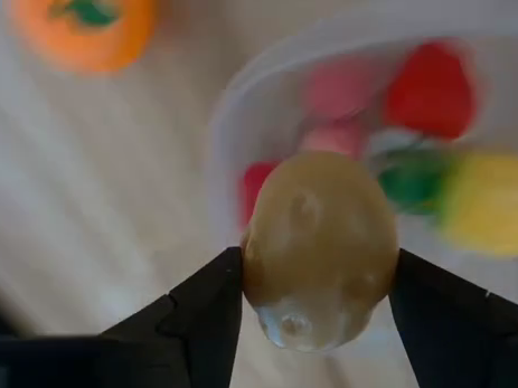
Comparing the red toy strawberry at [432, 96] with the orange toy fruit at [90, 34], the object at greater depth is the red toy strawberry.
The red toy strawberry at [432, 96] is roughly 3.6 cm across.
